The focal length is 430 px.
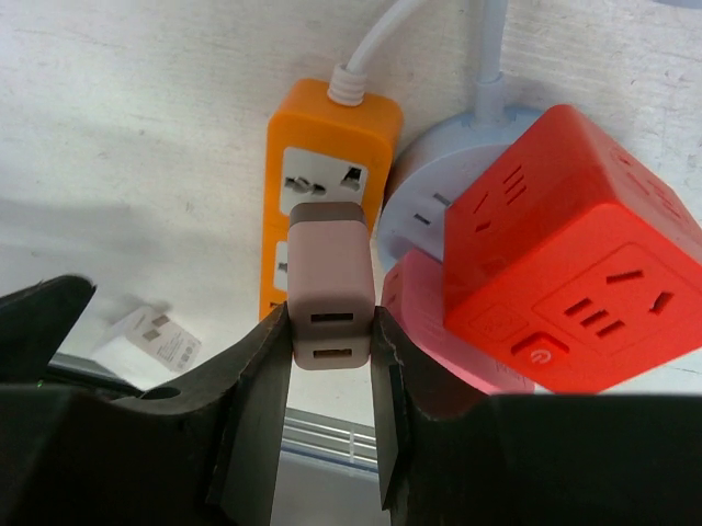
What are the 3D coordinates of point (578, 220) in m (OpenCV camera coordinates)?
(0.053, -0.011, 0.099)

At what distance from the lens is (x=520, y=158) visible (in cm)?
13.8

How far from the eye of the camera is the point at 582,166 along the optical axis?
0.108 meters

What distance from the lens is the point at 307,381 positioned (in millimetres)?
338

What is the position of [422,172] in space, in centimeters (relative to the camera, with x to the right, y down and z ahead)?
(2.7, -3.7, 16.3)

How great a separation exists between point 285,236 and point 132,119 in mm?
96

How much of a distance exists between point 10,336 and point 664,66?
286 mm

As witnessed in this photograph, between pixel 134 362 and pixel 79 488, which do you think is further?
pixel 134 362

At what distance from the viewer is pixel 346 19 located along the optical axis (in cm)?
15.8

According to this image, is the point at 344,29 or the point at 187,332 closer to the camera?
the point at 344,29

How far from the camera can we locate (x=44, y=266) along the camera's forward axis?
0.990 feet

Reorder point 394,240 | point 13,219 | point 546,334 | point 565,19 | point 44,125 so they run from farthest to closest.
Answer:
point 13,219, point 44,125, point 394,240, point 565,19, point 546,334

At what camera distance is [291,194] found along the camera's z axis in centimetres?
17.8

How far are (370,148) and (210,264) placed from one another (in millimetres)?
150

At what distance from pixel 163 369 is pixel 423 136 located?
0.242m

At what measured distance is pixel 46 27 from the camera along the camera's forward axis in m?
0.182

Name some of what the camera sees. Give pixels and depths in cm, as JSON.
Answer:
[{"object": "beige charger plug", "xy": [330, 269], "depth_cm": 12.9}]

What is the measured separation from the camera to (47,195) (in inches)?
9.95
